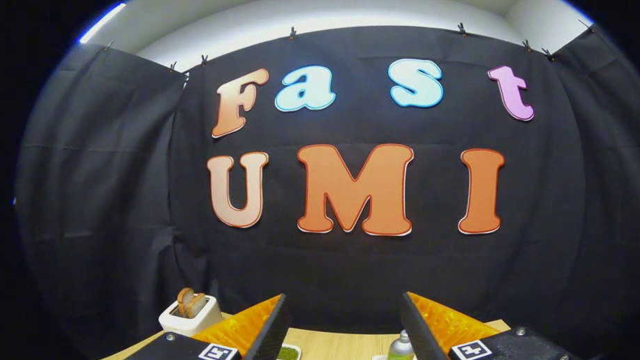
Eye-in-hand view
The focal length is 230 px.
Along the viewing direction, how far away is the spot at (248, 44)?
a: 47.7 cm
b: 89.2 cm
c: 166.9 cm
b
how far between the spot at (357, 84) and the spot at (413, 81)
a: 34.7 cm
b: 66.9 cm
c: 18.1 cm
c
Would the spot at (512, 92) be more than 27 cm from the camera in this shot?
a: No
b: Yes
b
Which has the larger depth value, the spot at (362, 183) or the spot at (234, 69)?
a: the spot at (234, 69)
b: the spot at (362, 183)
a
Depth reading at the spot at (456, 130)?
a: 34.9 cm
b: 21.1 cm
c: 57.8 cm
c
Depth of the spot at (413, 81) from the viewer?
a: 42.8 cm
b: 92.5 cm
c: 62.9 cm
c
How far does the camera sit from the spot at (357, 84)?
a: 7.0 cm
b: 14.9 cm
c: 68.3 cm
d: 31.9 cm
c
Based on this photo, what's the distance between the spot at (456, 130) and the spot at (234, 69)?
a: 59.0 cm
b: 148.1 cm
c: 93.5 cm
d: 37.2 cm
c
